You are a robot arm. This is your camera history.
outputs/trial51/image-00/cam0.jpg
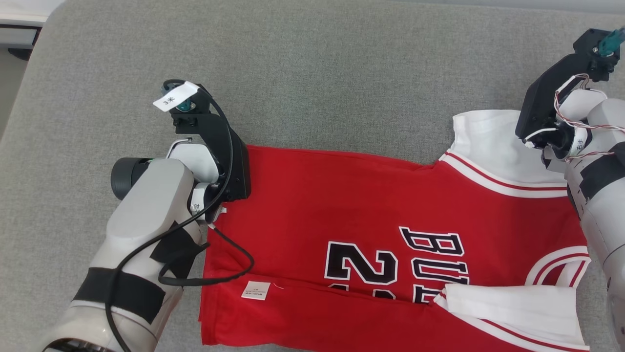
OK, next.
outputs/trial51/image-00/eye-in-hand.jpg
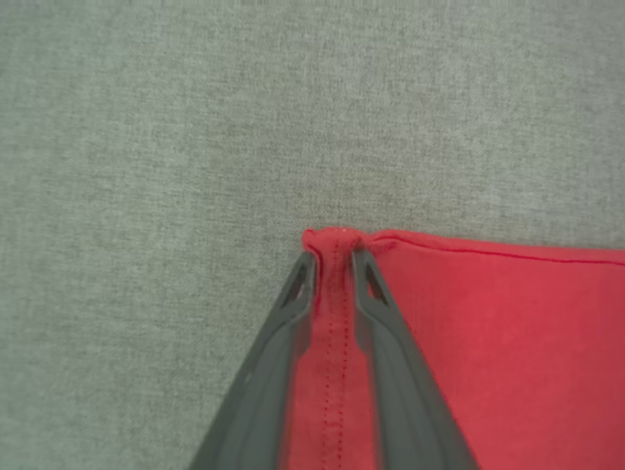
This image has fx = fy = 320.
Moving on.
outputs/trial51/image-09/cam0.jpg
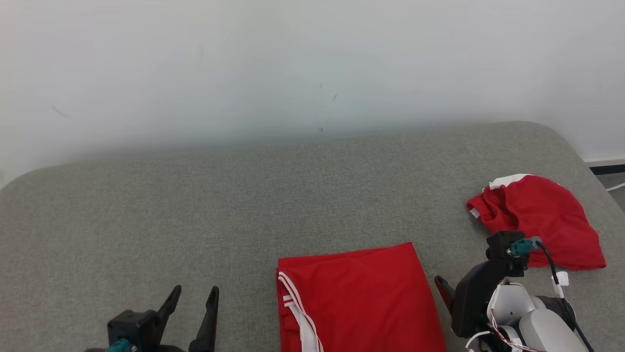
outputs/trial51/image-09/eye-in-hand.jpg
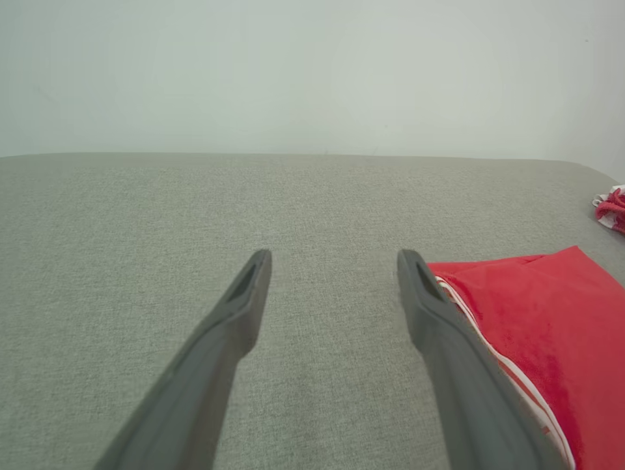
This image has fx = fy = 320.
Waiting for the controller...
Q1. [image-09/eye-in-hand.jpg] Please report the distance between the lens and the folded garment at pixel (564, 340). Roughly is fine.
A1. 9 inches

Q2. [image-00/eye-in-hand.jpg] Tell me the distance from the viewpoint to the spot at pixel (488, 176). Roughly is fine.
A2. 4 inches

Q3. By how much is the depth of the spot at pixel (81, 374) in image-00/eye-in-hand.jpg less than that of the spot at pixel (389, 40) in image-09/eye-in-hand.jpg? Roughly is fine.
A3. 16 inches

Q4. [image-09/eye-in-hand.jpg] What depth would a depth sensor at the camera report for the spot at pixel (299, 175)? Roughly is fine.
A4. 15 inches

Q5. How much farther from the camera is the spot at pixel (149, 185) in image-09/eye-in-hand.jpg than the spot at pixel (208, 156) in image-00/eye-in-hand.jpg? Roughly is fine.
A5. 10 inches

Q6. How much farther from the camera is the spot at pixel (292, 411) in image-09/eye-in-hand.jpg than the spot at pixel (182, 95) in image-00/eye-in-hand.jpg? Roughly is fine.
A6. 3 inches

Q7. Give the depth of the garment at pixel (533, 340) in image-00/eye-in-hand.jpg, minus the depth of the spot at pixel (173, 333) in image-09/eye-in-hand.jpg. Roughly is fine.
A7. -5 inches

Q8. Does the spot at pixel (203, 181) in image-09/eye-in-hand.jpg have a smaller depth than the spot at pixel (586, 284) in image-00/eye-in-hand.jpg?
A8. no

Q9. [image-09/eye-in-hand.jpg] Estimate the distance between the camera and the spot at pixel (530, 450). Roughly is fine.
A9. 2 inches

